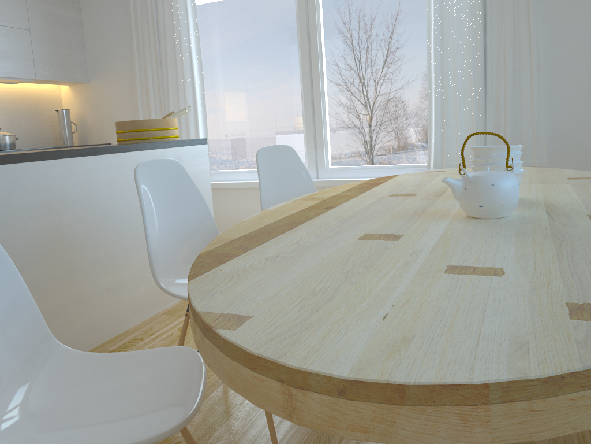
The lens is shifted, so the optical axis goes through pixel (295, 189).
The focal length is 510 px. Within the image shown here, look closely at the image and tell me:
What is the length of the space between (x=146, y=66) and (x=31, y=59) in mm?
962

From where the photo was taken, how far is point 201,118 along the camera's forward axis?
4.48 meters

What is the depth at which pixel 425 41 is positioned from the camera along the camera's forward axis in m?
3.78

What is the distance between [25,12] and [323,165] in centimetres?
288

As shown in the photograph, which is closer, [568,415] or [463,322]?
[568,415]

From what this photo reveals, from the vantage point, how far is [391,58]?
389cm

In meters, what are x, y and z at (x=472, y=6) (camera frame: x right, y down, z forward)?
(1.20, -1.23, 3.45)

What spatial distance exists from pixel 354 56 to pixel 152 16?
188 centimetres

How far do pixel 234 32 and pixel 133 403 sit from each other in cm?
382

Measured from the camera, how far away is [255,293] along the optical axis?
794 mm

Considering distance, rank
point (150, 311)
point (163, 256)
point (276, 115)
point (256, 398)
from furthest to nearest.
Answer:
point (276, 115)
point (150, 311)
point (163, 256)
point (256, 398)

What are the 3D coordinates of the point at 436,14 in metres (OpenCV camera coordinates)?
(0.98, -1.22, 3.56)

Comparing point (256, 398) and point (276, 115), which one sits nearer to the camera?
point (256, 398)

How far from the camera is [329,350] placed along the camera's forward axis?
578 millimetres

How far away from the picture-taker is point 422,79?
382 centimetres

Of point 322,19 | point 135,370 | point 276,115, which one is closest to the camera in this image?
point 135,370

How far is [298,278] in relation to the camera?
2.83 ft

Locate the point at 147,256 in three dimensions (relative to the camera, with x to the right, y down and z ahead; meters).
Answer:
(-0.81, 0.36, 2.80)

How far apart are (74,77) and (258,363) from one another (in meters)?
4.91

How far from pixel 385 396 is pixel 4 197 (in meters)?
1.98

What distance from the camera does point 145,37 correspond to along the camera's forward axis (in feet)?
15.0

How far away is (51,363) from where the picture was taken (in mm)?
1158

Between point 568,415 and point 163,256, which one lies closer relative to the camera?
point 568,415
